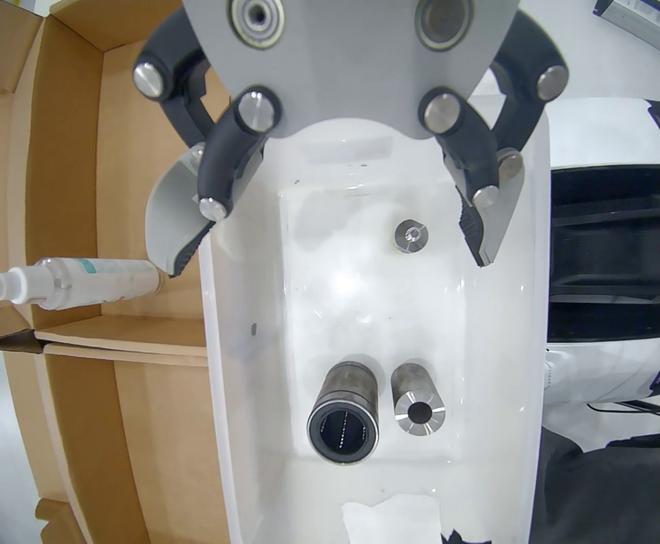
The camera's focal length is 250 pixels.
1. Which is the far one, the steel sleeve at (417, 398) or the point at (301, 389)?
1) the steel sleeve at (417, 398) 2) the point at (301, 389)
2
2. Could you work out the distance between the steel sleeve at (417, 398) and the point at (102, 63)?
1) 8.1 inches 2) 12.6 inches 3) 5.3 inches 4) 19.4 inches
4
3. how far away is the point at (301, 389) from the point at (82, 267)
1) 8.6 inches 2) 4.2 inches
1
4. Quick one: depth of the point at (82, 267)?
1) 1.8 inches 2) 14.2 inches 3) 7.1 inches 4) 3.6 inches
3
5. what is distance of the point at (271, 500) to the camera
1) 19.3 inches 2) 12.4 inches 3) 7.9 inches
3
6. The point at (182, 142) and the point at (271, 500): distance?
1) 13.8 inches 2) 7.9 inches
1
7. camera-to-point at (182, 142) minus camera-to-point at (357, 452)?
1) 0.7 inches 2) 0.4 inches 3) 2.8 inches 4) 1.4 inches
3
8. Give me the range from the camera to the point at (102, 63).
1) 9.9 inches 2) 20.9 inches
1
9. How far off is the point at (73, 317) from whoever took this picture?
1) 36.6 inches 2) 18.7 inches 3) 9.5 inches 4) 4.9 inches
3
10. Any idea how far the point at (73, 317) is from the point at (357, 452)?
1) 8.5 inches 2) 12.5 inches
2
